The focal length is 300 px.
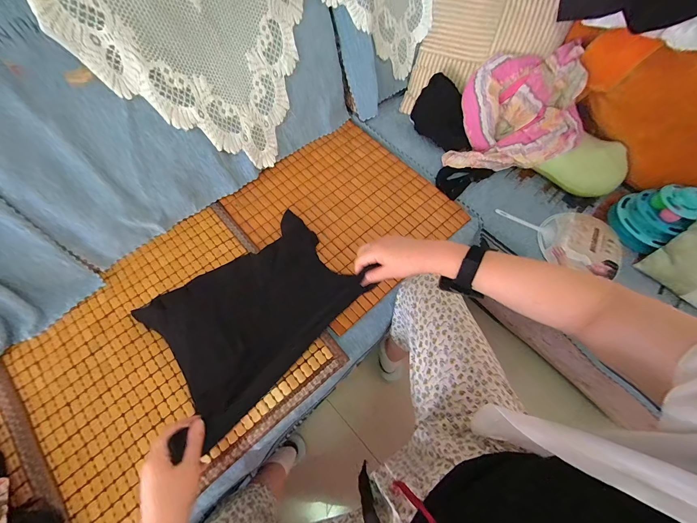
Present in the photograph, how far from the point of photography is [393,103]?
1.001 meters

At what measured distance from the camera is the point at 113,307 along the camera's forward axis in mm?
647

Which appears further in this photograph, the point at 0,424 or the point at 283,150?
the point at 283,150

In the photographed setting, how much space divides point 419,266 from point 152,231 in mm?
643

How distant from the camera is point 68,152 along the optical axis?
0.539m

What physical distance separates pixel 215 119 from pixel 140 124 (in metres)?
0.146

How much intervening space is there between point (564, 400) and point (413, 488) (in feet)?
2.997

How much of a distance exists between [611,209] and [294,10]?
0.994 m

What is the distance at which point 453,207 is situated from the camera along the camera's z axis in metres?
0.830

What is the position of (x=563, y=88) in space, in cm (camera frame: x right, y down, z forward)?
(58.8, -47.4, 81.2)

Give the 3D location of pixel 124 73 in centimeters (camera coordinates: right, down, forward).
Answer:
(-40.9, -34.2, 54.1)

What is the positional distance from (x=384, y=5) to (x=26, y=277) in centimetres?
105.4

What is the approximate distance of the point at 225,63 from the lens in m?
0.645

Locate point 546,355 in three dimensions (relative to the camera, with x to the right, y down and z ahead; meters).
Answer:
(0.663, 0.315, 0.994)

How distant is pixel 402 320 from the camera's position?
2.281 feet

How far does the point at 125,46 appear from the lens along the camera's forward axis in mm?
520

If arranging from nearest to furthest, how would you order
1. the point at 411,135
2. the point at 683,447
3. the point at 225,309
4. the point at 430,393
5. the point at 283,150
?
the point at 683,447 → the point at 430,393 → the point at 225,309 → the point at 283,150 → the point at 411,135

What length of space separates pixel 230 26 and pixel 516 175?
853 mm

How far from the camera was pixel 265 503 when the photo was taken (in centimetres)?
60.0

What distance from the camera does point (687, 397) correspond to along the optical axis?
0.205 meters

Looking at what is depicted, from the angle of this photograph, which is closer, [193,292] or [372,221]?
[193,292]

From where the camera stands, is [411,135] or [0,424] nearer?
[0,424]

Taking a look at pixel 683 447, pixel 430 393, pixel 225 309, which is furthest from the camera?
pixel 225 309
